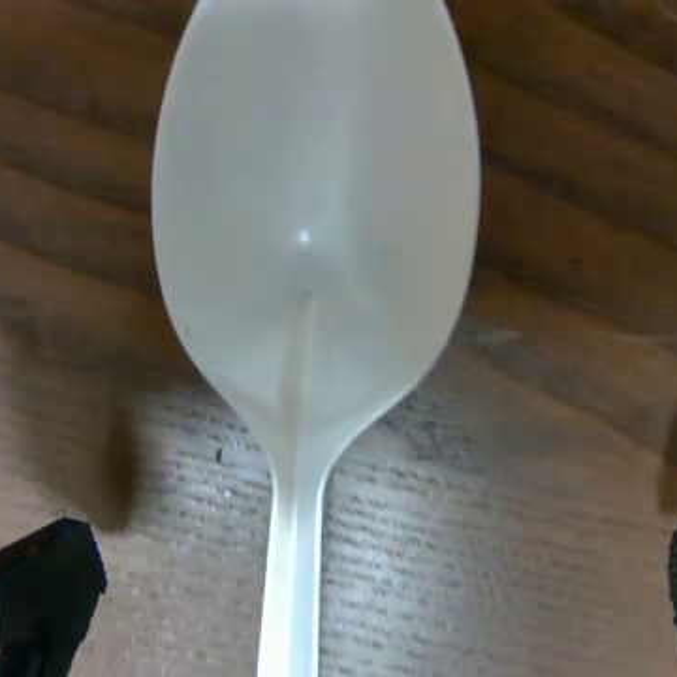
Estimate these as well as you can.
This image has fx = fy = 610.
Image vertical correction to aim the fingers at the spoon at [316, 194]: up
the slim white handle in-plane TCP correction: left 1.2 centimetres, up 0.2 centimetres
fingertip-to-spoon lateral offset: left 0.6 centimetres
